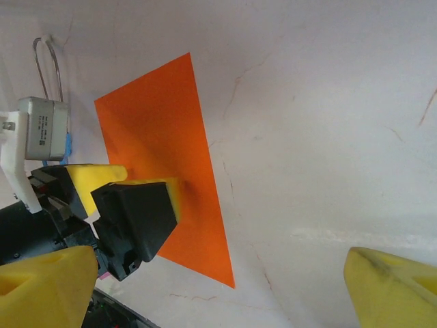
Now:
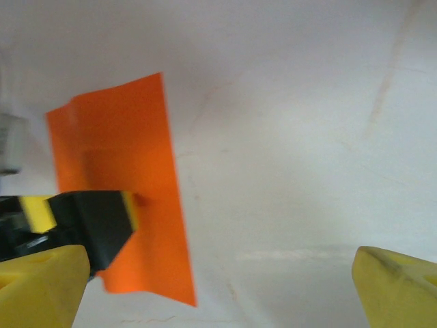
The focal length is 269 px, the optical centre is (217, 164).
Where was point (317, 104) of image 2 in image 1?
[362, 83]
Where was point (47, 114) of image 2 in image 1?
[96, 101]
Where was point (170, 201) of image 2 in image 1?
[207, 187]
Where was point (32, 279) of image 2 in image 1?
on the gripper
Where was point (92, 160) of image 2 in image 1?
[136, 145]
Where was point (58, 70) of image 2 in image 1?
[101, 58]
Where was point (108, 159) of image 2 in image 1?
[150, 144]
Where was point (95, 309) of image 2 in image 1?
[150, 280]
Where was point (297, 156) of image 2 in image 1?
[337, 145]
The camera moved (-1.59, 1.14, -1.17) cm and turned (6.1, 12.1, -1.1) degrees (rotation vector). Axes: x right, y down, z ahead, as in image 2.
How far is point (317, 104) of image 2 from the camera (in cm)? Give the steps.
Same point in image 1: (362, 83)
Lens distortion: small
Without the rotation = (362, 83) rotated by (-6.1, -12.1, 1.1) degrees = (294, 121)
Shift in x = 294 - 317 = -23 px
Pixels from centre = 294 - 217 = 77 px
Depth = (focal length * move right - pixels from centre * move ahead) / shift = (269 * (-1.59) - 77 * (-1.17)) / (-23) = (-427.71 - (-90.09)) / (-23) = -337.62 / (-23) = 14.7 cm
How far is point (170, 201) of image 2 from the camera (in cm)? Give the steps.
Same point in image 1: (207, 187)
Lens distortion: small
Without the rotation = (207, 187) rotated by (-6.1, -12.1, 1.1) degrees = (147, 217)
Shift in x = 147 - 170 = -23 px
Pixels from centre = 147 - 217 = -70 px
Depth = (focal length * move right - pixels from centre * move ahead) / shift = (269 * (-1.59) - (-70) * (-1.17)) / (-23) = (-427.71 - 81.9) / (-23) = -509.61 / (-23) = 22.2 cm
